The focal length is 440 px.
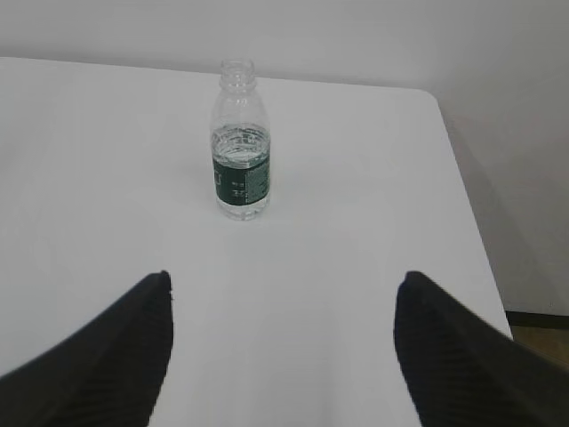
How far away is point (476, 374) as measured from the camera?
7.7cm

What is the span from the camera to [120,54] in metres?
0.69

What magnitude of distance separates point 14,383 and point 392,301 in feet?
1.27

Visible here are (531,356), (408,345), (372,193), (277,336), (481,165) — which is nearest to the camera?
(531,356)

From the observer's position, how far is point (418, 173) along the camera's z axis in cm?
55.1

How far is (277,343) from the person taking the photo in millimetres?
384

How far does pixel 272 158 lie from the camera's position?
0.56m

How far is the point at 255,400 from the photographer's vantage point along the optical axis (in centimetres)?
34.8

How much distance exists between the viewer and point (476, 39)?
63.9 cm

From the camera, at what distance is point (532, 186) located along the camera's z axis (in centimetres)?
84.0

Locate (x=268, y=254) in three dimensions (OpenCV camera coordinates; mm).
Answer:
(-18, 61, 454)

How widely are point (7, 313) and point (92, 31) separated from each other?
454mm

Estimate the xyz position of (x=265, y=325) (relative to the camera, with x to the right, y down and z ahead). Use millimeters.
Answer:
(-19, 116, 396)

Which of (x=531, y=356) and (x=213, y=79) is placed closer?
(x=531, y=356)

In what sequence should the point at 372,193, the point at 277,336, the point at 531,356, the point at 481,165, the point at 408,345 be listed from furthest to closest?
the point at 481,165, the point at 372,193, the point at 277,336, the point at 408,345, the point at 531,356

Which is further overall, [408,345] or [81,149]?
[81,149]

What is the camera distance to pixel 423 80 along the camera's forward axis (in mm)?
693

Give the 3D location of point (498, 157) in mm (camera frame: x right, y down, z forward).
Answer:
(383, -70, 794)

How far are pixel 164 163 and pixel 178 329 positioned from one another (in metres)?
0.22

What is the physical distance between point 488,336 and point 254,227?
40.2 cm

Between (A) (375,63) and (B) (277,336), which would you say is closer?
(B) (277,336)

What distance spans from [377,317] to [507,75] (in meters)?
0.47

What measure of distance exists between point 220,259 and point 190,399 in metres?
0.14
